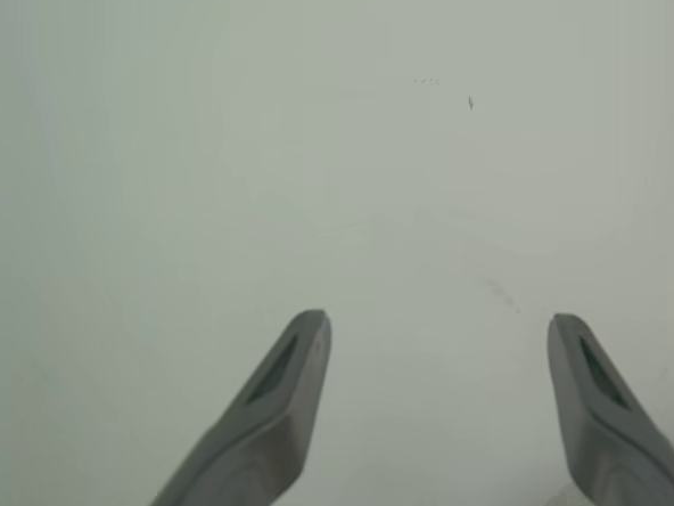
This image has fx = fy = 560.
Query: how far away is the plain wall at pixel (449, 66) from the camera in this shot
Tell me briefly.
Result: I'd estimate 427 mm.
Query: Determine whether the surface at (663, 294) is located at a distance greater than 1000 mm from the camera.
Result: Nope
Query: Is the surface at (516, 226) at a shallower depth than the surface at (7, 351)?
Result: Yep
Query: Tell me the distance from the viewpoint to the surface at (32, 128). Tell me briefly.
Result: Approximately 485 mm.
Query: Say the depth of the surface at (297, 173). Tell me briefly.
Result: 467 mm.
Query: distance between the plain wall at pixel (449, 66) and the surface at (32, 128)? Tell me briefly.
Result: 330 mm
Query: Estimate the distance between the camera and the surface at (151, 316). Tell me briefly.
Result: The camera is 522 mm from the surface at (151, 316).
